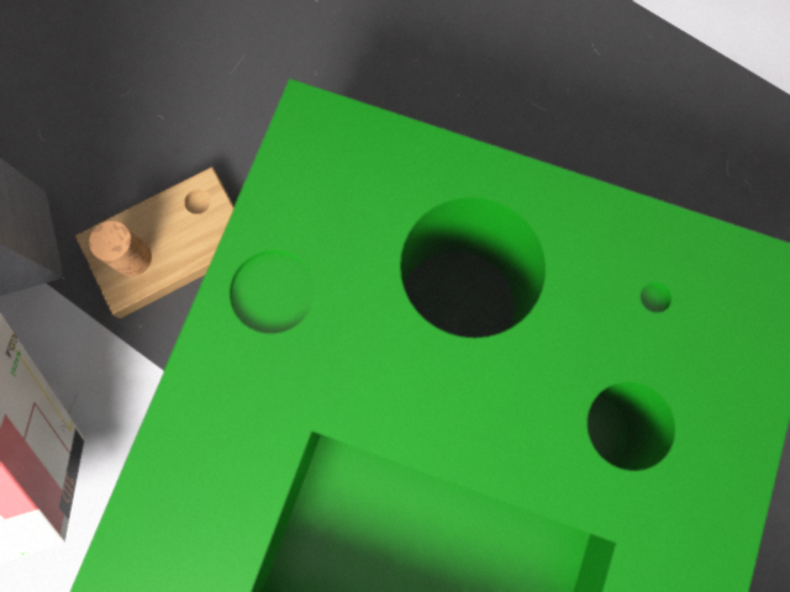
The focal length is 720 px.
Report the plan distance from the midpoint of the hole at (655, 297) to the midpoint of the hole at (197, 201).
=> 17 cm
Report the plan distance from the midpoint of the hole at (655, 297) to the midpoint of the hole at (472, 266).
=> 6 cm
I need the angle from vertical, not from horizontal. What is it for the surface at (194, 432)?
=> 90 deg
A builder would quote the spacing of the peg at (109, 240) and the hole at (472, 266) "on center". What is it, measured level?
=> 13 cm
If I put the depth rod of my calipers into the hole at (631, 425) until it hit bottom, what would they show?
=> 5 cm
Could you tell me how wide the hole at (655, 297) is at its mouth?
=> 1 cm
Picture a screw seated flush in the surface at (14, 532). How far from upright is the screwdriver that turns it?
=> 48 deg
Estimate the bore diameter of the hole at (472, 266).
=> 5 cm
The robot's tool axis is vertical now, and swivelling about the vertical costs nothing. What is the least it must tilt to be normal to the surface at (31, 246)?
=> 90 deg
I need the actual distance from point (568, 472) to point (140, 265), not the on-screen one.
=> 17 cm
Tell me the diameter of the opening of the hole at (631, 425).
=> 3 cm
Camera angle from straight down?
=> 13 deg
